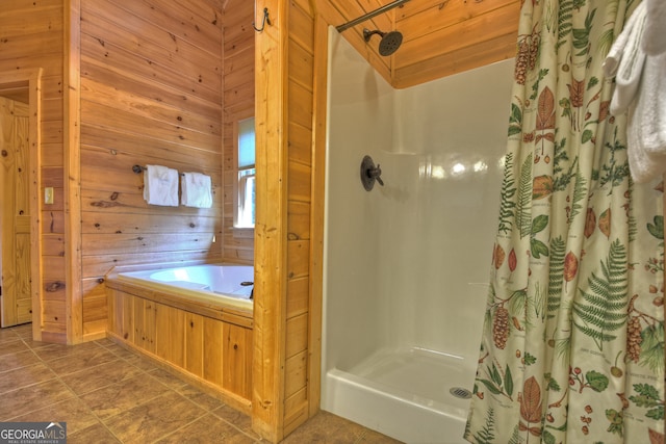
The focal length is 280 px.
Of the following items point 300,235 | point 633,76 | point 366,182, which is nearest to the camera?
point 633,76

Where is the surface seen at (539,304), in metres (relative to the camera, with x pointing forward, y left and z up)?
(0.89, -0.65, -0.26)

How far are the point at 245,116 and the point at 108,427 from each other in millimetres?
2716

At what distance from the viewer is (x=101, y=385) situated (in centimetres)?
158

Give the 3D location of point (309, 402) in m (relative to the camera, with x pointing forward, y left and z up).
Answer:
(1.32, 0.11, -0.84)

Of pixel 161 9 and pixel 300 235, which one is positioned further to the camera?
pixel 161 9

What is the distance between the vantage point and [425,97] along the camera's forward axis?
1.94 metres

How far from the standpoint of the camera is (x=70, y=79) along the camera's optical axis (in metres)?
2.10

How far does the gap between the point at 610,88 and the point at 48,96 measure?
3.30 m

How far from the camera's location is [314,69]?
1311mm

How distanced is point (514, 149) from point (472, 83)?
3.42 ft

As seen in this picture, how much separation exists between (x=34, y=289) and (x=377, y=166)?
274 centimetres

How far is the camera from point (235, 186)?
3.15 m

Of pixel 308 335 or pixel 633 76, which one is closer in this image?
pixel 633 76

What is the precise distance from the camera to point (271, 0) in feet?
3.86

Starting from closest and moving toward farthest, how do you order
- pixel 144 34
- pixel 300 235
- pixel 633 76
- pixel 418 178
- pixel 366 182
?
pixel 633 76 < pixel 300 235 < pixel 366 182 < pixel 418 178 < pixel 144 34

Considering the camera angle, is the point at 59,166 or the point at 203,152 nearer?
the point at 59,166

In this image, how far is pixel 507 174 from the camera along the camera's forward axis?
1.00 meters

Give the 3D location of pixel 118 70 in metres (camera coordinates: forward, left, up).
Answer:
(2.39, 1.81, 1.28)

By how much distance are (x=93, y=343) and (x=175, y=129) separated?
1965mm

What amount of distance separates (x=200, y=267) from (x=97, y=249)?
822 mm

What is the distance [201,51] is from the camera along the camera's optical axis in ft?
9.91

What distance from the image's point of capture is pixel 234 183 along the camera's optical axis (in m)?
3.15
